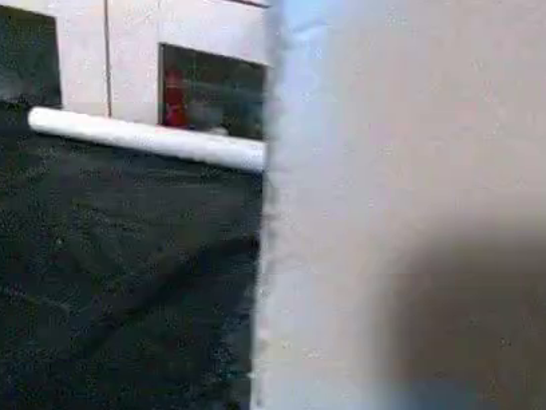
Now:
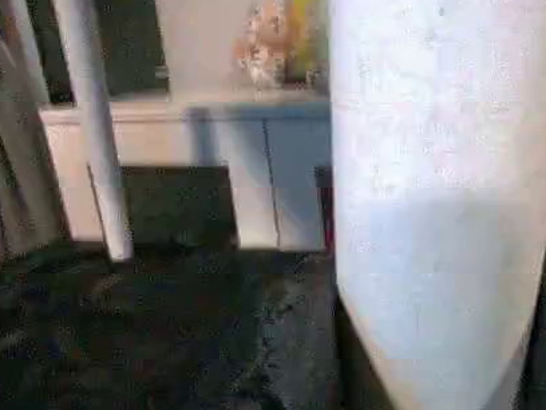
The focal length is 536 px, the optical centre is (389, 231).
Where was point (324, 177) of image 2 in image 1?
[168, 53]
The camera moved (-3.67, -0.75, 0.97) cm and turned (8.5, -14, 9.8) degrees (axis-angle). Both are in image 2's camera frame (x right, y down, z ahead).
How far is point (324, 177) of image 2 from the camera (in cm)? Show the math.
Match in image 1: (168, 53)
Lens distortion: small
With the camera's turn undone = (168, 53) rotated by (-8.5, 14, -9.8) degrees = (296, 172)
Disparity in x = 296 - 324 = -28 px
Pixels from centre = 296 - 389 = -93 px
Depth = (focal length * move right - pixels from centre * move ahead) / disparity = (536 * (-3.67) - (-93) * 0.97) / (-28) = (-1967.12 - (-90.21)) / (-28) = -1876.91 / (-28) = 67.0 cm
